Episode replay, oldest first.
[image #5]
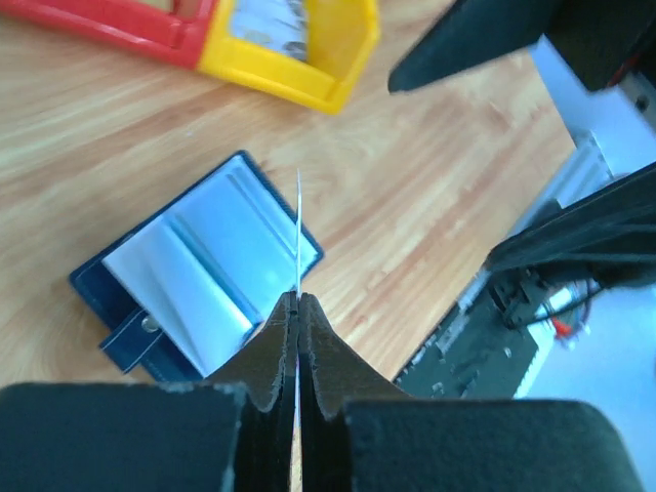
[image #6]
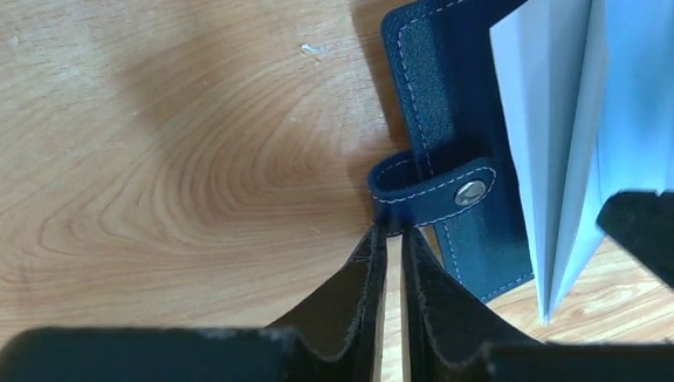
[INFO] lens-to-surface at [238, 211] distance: 14.0 centimeters
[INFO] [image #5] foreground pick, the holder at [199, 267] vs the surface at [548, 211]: the holder at [199, 267]
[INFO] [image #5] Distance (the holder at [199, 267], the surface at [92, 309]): 6.7 centimeters
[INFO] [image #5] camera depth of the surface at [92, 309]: 24.0 centimeters
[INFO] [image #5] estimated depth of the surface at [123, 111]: 28.4 centimeters
